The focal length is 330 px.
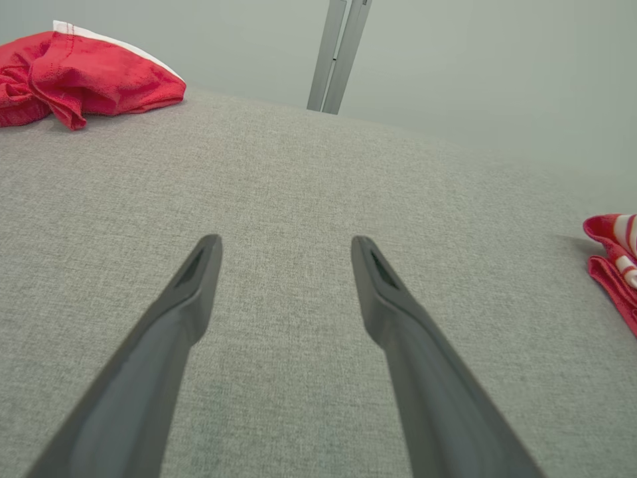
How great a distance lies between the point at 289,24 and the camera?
0.62 metres

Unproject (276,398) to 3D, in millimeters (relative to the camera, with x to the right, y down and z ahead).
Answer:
(-20, 75, 153)

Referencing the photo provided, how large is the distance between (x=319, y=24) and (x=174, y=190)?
1.878 ft

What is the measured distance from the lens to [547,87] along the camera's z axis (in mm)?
760

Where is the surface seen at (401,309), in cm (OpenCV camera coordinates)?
(1.9, 1.7, 8.0)

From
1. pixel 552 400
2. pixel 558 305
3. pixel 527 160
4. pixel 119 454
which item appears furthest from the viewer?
pixel 527 160

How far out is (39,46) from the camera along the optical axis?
244 millimetres

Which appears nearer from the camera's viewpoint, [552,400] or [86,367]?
[86,367]

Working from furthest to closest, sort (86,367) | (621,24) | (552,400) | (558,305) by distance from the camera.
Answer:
(621,24) > (558,305) > (552,400) > (86,367)

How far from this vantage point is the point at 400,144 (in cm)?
38.5

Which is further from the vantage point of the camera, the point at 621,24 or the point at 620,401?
the point at 621,24

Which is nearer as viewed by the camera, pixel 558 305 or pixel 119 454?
pixel 119 454

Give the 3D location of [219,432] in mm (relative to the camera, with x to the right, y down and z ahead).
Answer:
(-43, 85, 138)

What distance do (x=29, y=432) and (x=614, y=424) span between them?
29.1 cm

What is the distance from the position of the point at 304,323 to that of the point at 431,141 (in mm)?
329

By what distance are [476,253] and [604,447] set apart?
129mm

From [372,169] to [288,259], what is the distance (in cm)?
15.0

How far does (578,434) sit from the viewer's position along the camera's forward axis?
0.596 feet

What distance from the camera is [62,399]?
4.96 inches

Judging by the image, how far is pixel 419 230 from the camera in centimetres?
26.1

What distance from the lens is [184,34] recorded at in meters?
0.61

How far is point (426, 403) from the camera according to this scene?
6.5 cm
